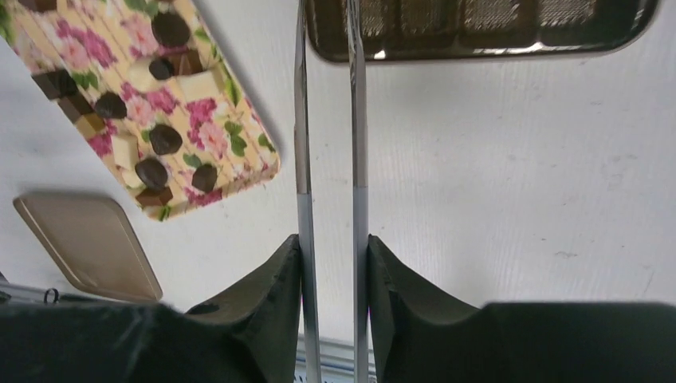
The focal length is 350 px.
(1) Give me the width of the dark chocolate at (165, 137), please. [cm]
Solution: About 2.8 cm.
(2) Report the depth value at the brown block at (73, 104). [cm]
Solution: About 35.0 cm.
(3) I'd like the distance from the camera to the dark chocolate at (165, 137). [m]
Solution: About 0.341 m.
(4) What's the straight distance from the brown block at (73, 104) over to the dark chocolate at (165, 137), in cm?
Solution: About 10.6 cm.
